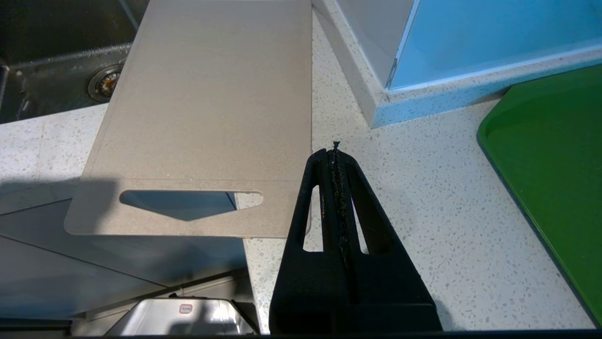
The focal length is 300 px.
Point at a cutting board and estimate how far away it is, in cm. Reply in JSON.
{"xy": [205, 130], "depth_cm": 35.4}
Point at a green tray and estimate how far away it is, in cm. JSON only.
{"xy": [540, 130], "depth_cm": 35.2}
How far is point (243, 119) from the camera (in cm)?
36.0
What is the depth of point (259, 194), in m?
0.319
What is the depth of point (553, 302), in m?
0.261
